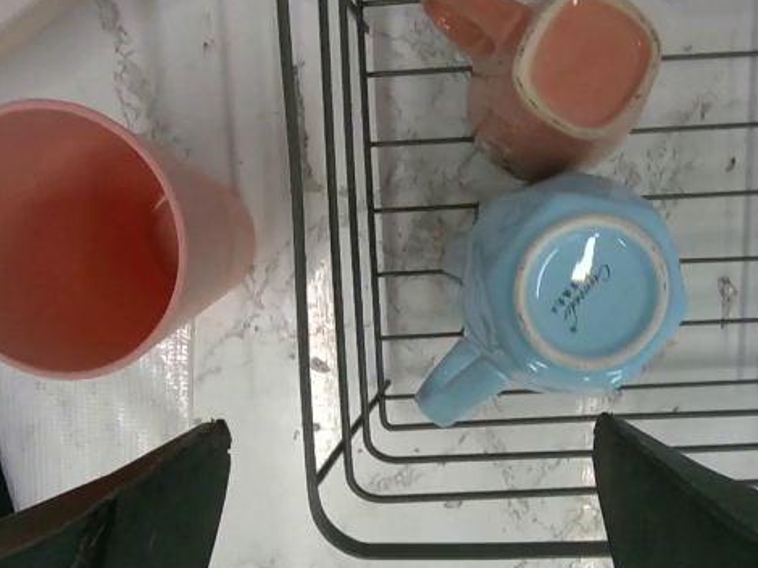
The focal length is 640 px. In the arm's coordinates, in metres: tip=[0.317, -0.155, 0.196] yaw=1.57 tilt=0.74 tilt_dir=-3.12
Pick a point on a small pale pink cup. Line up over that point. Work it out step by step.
Small pale pink cup: pixel (562, 73)
Spot straight below the gripper: (420, 343)
Gap right in the image ≈ 0.047 m
Gap up in the image ≈ 0.100 m
Image right, in the arm's axes = (cos(yaw), sin(yaw)) = (cos(1.57), sin(1.57)) = (0.001, 1.000)
Image up, in the arm's axes = (-sin(yaw), cos(yaw)) = (-1.000, 0.001)
Move = gap right × image right + gap up × image up = 0.047 × (0.001, 1.000) + 0.100 × (-1.000, 0.001) = (-0.100, 0.047) m
New position = tip + move = (0.317, -0.155) + (-0.100, 0.047) = (0.217, -0.108) m
Length of the move = √((-0.100)² + 0.047²) = 0.110 m
Lined up already (within 0.02 m)? 0.110 ≥ 0.02, so no
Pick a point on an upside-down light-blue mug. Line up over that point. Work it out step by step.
Upside-down light-blue mug: pixel (578, 291)
Spot straight below the gripper: (420, 343)
Gap right in the image ≈ 0.050 m
Gap up in the image ≈ 0.032 m
Image right, in the arm's axes = (cos(yaw), sin(yaw)) = (cos(1.57), sin(1.57)) = (0.001, 1.000)
Image up, in the arm's axes = (-sin(yaw), cos(yaw)) = (-1.000, 0.001)
Move = gap right × image right + gap up × image up = 0.050 × (0.001, 1.000) + 0.032 × (-1.000, 0.001) = (-0.032, 0.050) m
New position = tip + move = (0.317, -0.155) + (-0.032, 0.050) = (0.285, -0.105) m
Length of the move = √((-0.032)² + 0.050²) = 0.059 m
Lined up already (within 0.02 m)? 0.059 ≥ 0.02, so no
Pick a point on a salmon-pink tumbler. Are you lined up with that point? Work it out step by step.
Salmon-pink tumbler: pixel (70, 234)
Spot straight below the gripper: (420, 343)
Gap right in the image ≈ -0.145 m
Gap up in the image ≈ 0.053 m
Image right, in the arm's axes = (cos(yaw), sin(yaw)) = (cos(1.57), sin(1.57)) = (0.001, 1.000)
Image up, in the arm's axes = (-sin(yaw), cos(yaw)) = (-1.000, 0.001)
Move = gap right × image right + gap up × image up = -0.145 × (0.001, 1.000) + 0.053 × (-1.000, 0.001) = (-0.053, -0.145) m
New position = tip + move = (0.317, -0.155) + (-0.053, -0.145) = (0.264, -0.300) m
Length of the move = √((-0.053)² + (-0.145)²) = 0.154 m
Lined up (within 0.02 m)? 0.154 ≥ 0.02, so no
